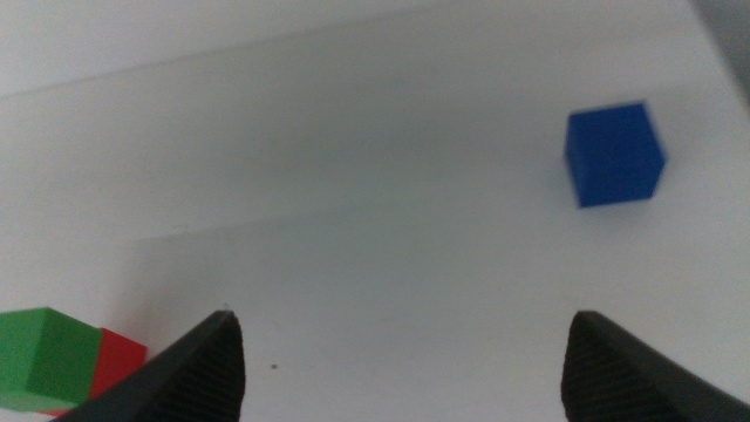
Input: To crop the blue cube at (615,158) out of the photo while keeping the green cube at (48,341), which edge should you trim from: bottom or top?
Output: top
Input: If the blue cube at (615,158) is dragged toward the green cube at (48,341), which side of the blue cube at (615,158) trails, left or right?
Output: right
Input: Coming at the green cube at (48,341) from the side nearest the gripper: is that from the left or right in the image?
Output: right
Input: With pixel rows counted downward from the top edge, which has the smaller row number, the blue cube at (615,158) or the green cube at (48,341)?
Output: the blue cube
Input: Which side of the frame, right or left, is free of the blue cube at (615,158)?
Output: left
